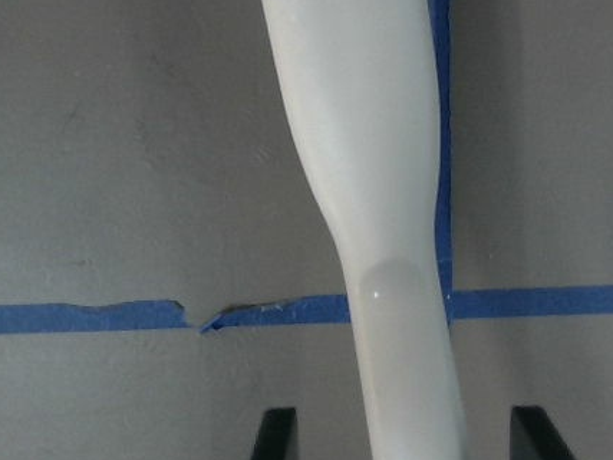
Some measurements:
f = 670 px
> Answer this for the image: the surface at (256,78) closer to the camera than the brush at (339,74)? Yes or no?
no
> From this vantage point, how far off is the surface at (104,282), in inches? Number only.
8.7
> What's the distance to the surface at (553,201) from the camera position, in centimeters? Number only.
20.8
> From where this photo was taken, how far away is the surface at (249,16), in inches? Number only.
7.9
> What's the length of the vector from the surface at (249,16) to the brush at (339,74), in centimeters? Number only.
6.4
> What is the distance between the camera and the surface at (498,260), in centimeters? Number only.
21.3
